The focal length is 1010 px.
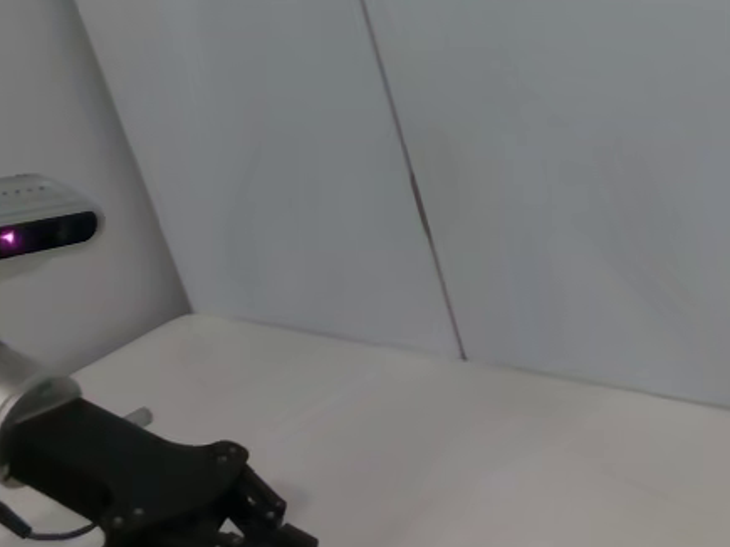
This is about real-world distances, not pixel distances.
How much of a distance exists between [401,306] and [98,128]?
392 millimetres

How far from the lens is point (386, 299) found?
87.9 cm

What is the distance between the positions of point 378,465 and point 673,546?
22.7 cm

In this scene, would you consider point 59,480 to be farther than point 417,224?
No

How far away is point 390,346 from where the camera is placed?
0.907 m

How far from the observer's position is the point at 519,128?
0.681 m

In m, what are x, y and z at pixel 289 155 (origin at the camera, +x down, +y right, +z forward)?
(-0.103, -0.066, 0.881)

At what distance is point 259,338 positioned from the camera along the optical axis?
1012 millimetres

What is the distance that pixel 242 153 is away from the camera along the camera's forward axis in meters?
0.932

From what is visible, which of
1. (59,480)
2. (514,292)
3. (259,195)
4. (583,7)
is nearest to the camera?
(59,480)

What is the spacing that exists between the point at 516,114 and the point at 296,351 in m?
0.369

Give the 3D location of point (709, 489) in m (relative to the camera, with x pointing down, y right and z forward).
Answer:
(0.126, 0.201, 0.597)

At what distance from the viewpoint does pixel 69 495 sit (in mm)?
475

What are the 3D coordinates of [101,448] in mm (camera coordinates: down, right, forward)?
(81, -122, 480)

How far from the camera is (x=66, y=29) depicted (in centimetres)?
100.9

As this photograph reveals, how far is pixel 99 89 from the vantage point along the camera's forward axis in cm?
104.4

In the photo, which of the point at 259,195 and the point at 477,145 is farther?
the point at 259,195

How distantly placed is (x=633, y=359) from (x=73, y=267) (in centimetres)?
58.4

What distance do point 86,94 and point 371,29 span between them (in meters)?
0.410

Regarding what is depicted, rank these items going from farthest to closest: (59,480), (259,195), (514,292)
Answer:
1. (259,195)
2. (514,292)
3. (59,480)

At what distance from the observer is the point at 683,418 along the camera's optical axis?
675 millimetres
